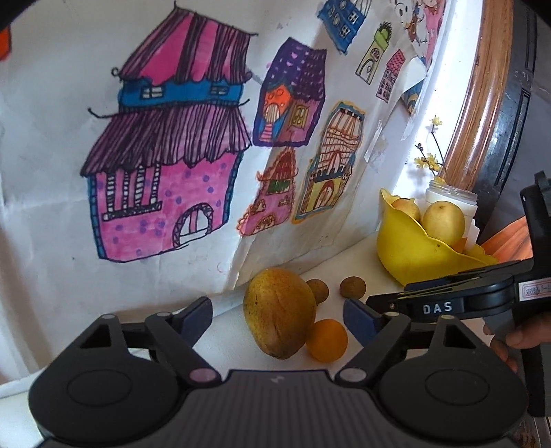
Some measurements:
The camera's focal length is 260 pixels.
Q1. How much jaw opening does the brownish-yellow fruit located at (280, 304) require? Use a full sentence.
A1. The brownish-yellow fruit located at (280, 304) measures 5 cm across.

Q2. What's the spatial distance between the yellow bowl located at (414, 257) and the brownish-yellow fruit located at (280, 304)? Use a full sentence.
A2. Going straight from the yellow bowl located at (414, 257) to the brownish-yellow fruit located at (280, 304) covers 21 cm.

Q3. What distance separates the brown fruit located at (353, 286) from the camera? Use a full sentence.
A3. In camera coordinates, the brown fruit located at (353, 286) has a depth of 26 cm.

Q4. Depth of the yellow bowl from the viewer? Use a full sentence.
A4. Looking through the camera, the yellow bowl is about 29 cm away.

